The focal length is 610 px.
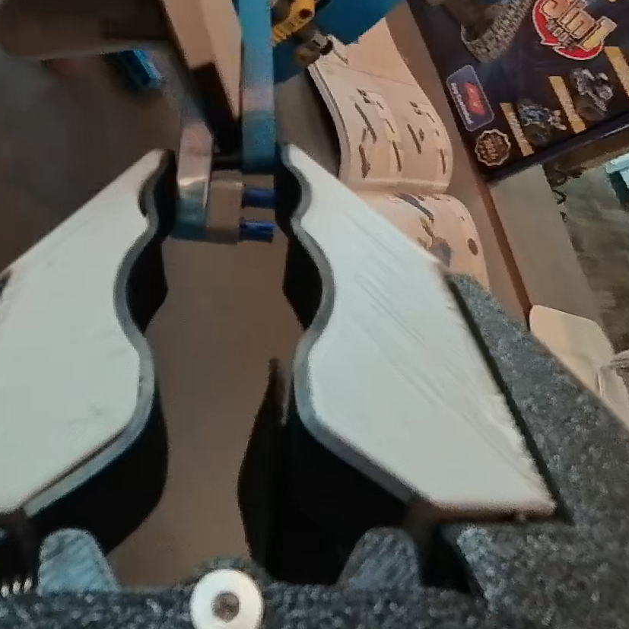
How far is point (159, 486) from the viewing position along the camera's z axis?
0.080 metres

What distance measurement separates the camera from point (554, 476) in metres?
0.074

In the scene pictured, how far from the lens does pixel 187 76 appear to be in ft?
0.456

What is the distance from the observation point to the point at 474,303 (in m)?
0.094

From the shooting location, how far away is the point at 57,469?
67 millimetres

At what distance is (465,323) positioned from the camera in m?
0.090

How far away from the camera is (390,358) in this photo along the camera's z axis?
84 mm
